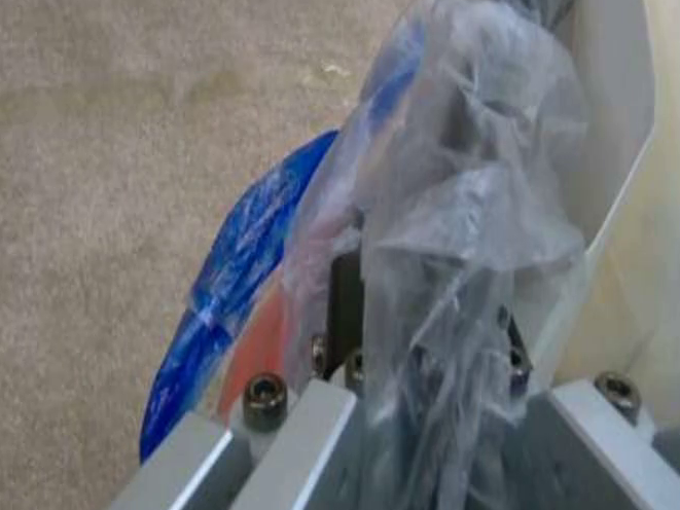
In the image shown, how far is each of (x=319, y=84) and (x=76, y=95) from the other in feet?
1.000

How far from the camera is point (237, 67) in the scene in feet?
2.186

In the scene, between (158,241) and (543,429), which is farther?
(158,241)

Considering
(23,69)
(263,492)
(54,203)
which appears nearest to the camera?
(263,492)

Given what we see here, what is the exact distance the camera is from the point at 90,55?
1.928 ft

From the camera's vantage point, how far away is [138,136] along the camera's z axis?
54.7cm

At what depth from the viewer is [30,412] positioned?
14.70 inches

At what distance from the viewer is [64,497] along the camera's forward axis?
0.353 meters

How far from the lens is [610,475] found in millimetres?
69

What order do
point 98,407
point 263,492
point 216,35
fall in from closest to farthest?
point 263,492 → point 98,407 → point 216,35

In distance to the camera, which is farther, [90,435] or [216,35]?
[216,35]

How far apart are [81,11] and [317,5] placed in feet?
1.166

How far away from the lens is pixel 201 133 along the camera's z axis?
57.9 cm

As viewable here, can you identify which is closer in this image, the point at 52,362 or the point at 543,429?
the point at 543,429

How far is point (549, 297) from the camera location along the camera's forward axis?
0.107m

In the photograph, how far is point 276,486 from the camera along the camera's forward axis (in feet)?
0.233

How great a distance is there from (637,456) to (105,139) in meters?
0.552

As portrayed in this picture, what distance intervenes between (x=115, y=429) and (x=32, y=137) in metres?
0.256

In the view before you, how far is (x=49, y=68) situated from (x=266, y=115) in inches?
9.51

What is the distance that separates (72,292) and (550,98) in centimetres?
42.3

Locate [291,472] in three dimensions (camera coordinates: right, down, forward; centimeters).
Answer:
(-0.7, 2.4, 7.3)

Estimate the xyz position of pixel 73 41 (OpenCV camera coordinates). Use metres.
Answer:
(-0.311, -0.187, 0.590)

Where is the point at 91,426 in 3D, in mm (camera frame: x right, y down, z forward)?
(-186, 96, 381)
